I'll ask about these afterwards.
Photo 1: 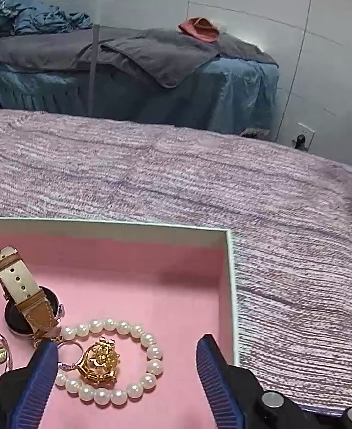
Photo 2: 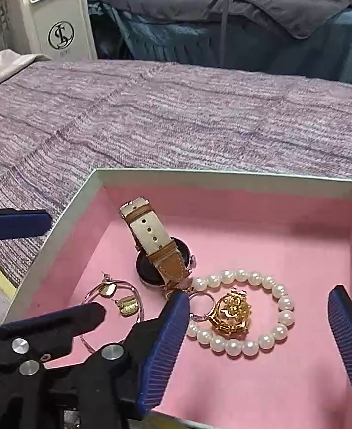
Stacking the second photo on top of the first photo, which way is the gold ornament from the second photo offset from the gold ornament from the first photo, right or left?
right
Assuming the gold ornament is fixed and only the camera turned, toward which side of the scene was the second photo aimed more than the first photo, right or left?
left
